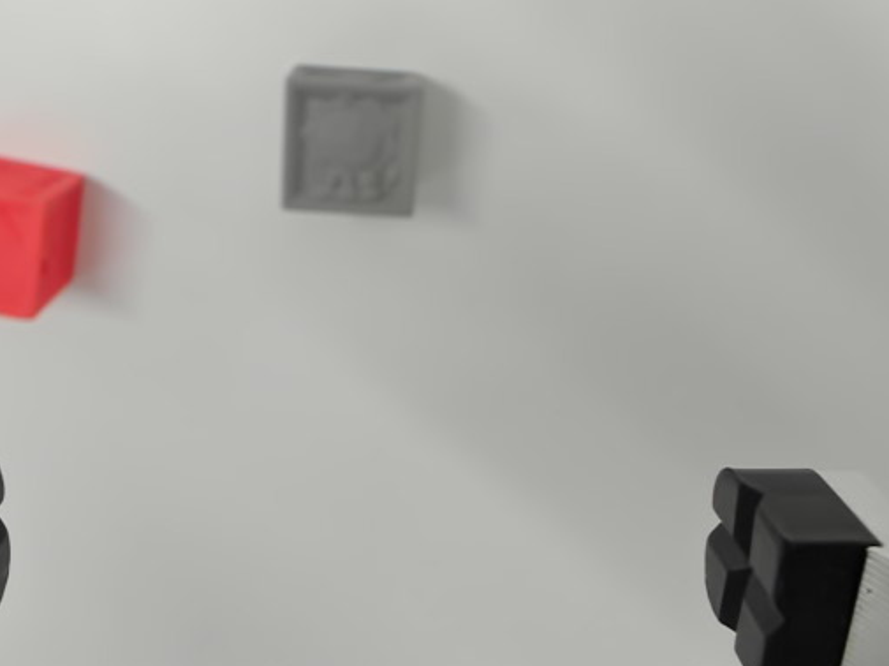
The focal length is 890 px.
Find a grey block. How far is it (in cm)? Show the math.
Pixel: (352, 118)
Edges: (285, 136), (417, 145)
Size in pixels = sqrt((417 - 285)^2 + (145 - 136)^2) = 132 px
Real size ≈ 5.3 cm
Depth = focal length * real size / size in pixels = 890 * 5.3 / 132 = 35.7 cm
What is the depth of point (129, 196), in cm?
41.3
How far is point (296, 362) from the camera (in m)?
0.436
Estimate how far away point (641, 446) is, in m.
0.450
